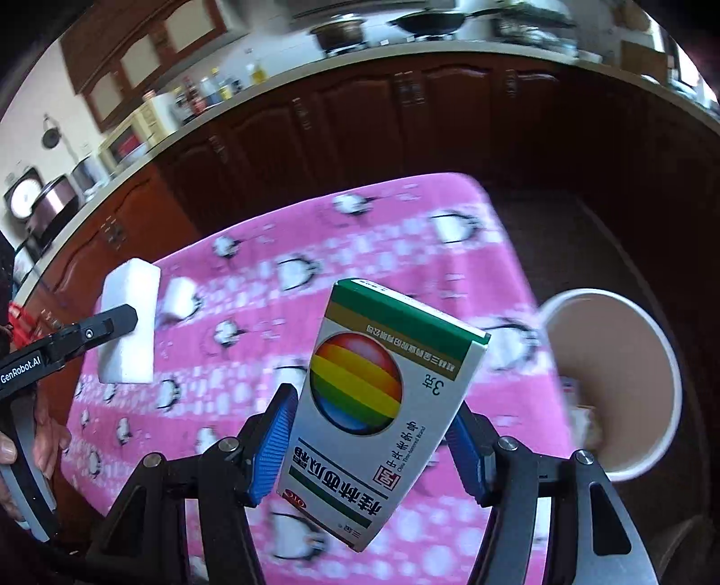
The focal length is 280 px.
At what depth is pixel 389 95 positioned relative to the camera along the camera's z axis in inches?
31.49

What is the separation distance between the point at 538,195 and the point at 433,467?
4.769ft

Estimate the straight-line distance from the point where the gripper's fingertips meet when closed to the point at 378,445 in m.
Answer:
0.045

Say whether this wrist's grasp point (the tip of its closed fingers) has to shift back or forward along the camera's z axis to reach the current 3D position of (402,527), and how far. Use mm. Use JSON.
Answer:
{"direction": "forward", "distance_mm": 21}

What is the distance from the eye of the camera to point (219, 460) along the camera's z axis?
0.211 feet

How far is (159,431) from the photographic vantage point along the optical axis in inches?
9.77

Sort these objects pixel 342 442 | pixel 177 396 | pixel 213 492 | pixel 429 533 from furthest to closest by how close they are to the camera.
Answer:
pixel 177 396 > pixel 429 533 > pixel 342 442 > pixel 213 492

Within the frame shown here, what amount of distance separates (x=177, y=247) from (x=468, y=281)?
139.5cm

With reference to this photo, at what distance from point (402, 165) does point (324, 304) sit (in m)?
1.022

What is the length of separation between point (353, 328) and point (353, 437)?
37 mm

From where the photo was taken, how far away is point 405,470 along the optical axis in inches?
3.20

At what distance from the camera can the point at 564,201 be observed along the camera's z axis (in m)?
1.069

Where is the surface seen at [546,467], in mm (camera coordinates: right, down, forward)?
(56, 45, 62)

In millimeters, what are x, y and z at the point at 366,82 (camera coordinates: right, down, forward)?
(14, -888, 758)

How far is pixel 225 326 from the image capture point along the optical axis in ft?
1.056

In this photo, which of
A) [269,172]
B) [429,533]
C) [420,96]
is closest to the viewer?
[429,533]

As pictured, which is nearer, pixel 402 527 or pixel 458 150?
pixel 402 527

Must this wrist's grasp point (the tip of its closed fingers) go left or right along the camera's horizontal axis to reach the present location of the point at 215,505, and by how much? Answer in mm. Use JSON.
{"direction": "left", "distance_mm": 36}

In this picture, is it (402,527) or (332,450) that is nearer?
(332,450)

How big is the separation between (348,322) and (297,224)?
29.3 centimetres

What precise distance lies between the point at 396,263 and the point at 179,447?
1.032 ft

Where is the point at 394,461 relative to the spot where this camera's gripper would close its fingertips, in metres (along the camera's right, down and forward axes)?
(0.009, 0.010, -0.047)

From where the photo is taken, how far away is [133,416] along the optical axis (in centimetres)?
27.2

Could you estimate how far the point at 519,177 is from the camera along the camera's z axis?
1.049 metres

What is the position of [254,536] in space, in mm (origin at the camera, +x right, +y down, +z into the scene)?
(-89, 179, 165)

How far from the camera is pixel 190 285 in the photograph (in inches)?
14.36

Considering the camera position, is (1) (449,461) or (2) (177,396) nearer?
(1) (449,461)
